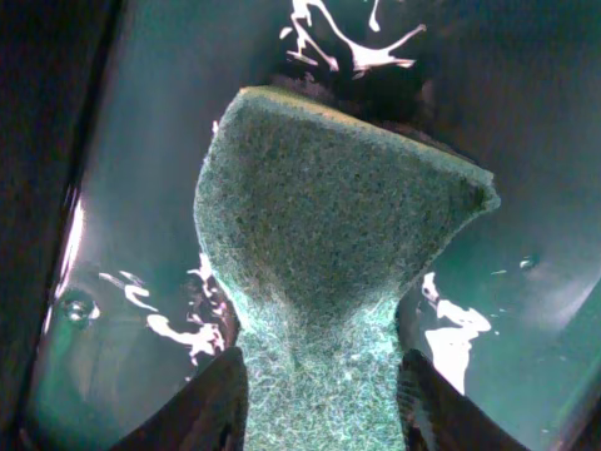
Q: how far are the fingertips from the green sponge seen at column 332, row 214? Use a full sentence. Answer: Distance from the claw tips to the green sponge seen at column 332, row 214 is estimated at 0.037 m.
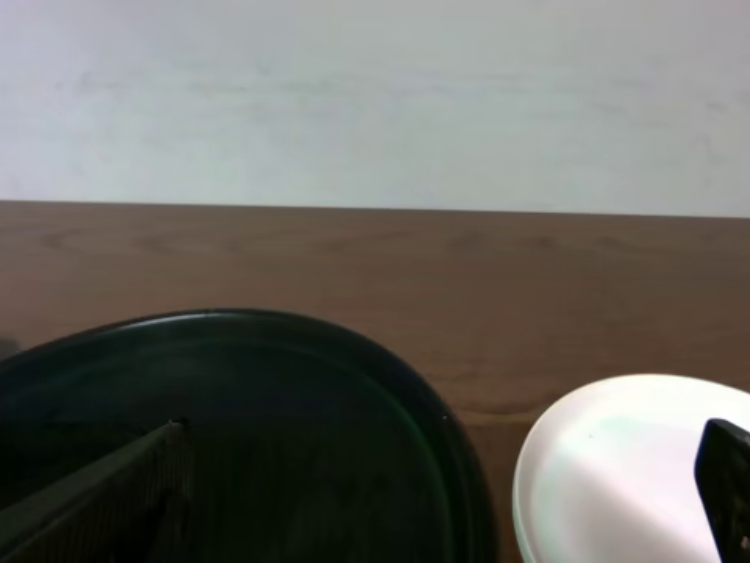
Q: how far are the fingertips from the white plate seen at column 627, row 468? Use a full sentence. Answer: Distance from the claw tips to the white plate seen at column 627, row 468 is estimated at 0.234 m.
